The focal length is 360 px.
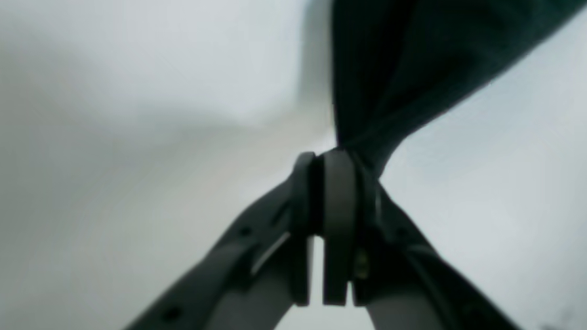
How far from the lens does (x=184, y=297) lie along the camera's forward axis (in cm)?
6.6

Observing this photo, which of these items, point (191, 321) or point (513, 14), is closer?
point (191, 321)

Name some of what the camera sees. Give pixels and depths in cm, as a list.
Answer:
- t-shirt [440, 37]: 14.9 cm

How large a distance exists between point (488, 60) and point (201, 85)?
0.446 ft

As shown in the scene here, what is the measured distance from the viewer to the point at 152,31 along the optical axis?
0.194 metres

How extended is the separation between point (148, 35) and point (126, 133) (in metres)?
0.051

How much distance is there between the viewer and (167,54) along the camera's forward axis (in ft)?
0.632

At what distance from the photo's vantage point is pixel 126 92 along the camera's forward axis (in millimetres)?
194

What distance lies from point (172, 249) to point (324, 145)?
0.094 m

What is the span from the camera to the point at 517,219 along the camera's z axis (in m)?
0.164

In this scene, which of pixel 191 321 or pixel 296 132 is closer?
pixel 191 321

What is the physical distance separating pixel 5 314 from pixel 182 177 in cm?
12.3

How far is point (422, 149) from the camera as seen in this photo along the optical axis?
17.2 centimetres

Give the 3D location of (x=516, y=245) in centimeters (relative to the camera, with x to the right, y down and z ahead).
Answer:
(11.1, 4.0, 16.4)

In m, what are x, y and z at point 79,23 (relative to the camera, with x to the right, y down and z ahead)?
(-0.109, -0.071, 0.200)

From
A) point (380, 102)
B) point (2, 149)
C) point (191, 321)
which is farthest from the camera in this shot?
point (2, 149)

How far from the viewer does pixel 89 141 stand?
7.71 inches

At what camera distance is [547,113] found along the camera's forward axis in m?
0.163
